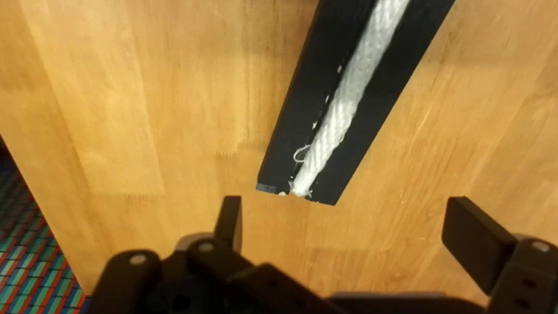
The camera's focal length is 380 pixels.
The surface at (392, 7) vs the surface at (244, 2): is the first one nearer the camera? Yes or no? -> yes
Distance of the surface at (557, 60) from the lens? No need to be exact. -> about 286 mm
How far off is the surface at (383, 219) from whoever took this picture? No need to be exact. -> about 406 mm
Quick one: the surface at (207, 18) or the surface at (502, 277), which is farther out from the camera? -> the surface at (207, 18)
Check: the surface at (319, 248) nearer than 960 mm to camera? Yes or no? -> yes
